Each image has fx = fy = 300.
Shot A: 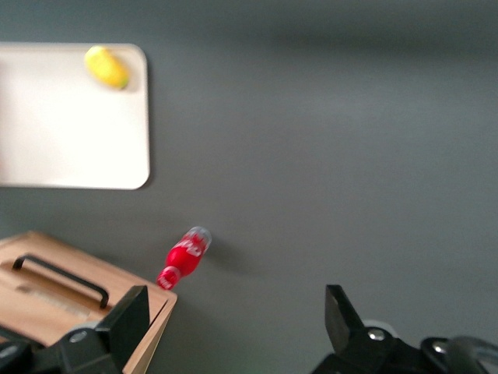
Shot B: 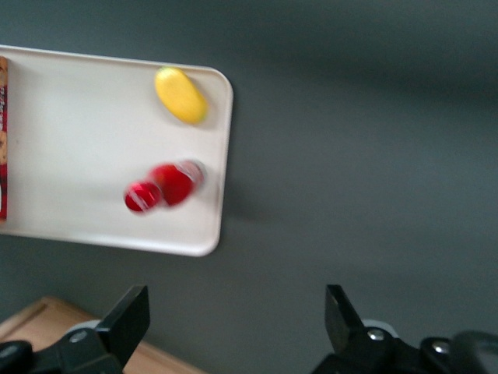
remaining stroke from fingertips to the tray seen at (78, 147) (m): 0.294
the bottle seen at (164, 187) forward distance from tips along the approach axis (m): 0.154
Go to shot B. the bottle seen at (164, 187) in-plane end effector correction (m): left by 0.080 / up by 0.034
